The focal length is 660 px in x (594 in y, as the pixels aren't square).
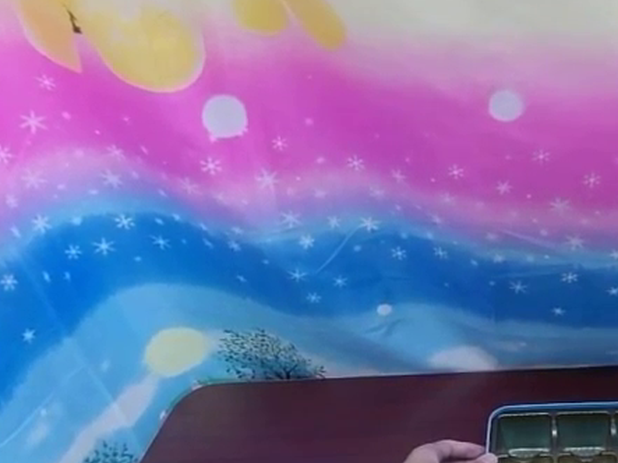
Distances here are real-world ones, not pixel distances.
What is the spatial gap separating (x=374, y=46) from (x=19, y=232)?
1.219 feet

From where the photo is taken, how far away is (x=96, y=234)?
74.7cm

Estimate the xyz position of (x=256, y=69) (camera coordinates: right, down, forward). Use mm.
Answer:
(-40, -150, 595)

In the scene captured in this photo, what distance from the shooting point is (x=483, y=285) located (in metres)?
0.630

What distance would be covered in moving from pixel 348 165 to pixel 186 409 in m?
0.386

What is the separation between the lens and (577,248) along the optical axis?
21.80 inches

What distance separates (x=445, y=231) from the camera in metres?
0.607

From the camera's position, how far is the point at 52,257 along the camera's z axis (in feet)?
2.308

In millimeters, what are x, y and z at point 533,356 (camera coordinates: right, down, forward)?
(240, 151, 678)

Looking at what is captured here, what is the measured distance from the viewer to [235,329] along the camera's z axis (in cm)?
81.8

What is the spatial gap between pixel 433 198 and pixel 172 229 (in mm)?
290

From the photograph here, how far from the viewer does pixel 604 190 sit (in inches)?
19.78

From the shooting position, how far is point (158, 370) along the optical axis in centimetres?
81.9

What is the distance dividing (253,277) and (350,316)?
0.108 meters

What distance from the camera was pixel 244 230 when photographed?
2.163 ft

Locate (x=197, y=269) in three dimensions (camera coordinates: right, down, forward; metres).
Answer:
(-0.113, 0.047, 0.747)
